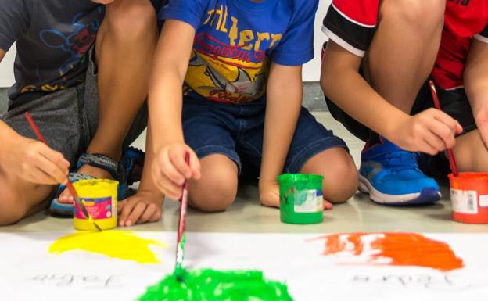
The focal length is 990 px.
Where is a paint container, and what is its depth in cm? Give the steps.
Position in the image: (96, 203)
Edges: (93, 229), (99, 180)
Size in the image = sqrt((99 - 93)^2 + (229 - 180)^2) = 49 px
Real size: about 7.5 cm
Depth = focal length * real size / size in the image = 990 * 7.5 / 49 = 151.5 cm
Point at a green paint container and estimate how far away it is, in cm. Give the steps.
Position in the image: (301, 198)
Edges: (296, 173), (306, 223)
Size in the image = sqrt((306 - 296)^2 + (223 - 173)^2) = 51 px
Real size: about 8.0 cm
Depth = focal length * real size / size in the image = 990 * 8.0 / 51 = 155.3 cm
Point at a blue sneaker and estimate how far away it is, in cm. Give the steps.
Position in the image: (395, 177)
Edges: (361, 159), (439, 199)
Size in the image = sqrt((439 - 361)^2 + (199 - 159)^2) = 88 px
Real size: about 15.0 cm
Depth = focal length * real size / size in the image = 990 * 15.0 / 88 = 168.8 cm
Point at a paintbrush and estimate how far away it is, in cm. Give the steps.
Position in the image: (182, 230)
Edges: (179, 280), (187, 152)
Size in the image = sqrt((187 - 179)^2 + (280 - 152)^2) = 128 px
Real size: about 17.3 cm
Depth = focal length * real size / size in the image = 990 * 17.3 / 128 = 133.8 cm
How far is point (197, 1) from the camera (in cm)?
157.1
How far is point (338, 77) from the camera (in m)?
1.681
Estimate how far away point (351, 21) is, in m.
1.663
